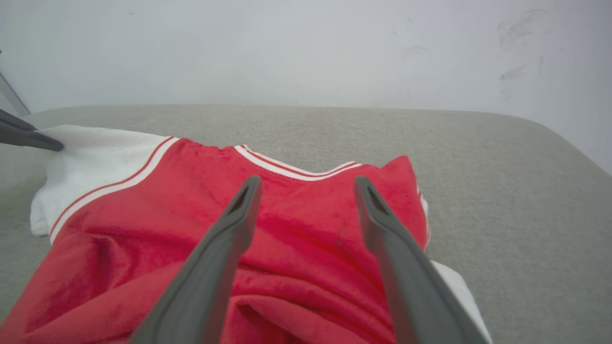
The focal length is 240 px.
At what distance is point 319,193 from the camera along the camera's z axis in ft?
0.686

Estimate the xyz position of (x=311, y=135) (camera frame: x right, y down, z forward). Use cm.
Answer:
(0.9, -4.7, 32.4)

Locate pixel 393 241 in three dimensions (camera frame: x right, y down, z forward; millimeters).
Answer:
(28, 23, 74)

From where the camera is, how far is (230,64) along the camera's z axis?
1.859 feet

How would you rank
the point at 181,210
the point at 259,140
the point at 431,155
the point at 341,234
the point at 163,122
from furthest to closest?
the point at 163,122 > the point at 259,140 > the point at 431,155 > the point at 181,210 > the point at 341,234

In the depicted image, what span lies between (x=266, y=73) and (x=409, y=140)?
1.308 feet

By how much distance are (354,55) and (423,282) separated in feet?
1.768

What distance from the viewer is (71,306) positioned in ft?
0.463

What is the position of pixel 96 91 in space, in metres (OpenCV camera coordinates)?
(-0.624, -0.234, 0.671)

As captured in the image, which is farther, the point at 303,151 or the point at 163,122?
the point at 163,122

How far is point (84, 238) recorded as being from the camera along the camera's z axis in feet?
0.576

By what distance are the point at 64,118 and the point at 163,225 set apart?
1.539 feet

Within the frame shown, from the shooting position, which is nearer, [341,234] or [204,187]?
[341,234]

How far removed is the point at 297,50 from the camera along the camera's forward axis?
52.5cm

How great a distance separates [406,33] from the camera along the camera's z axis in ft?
1.553

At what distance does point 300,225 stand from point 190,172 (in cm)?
14.3

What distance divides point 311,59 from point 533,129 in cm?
43.4

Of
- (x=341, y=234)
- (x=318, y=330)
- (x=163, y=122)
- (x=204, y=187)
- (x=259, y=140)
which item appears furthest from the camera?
(x=163, y=122)

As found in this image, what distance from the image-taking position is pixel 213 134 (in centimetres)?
33.6

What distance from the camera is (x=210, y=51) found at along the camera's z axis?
555mm

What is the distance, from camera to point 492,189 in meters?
0.237

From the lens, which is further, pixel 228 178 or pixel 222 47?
pixel 222 47
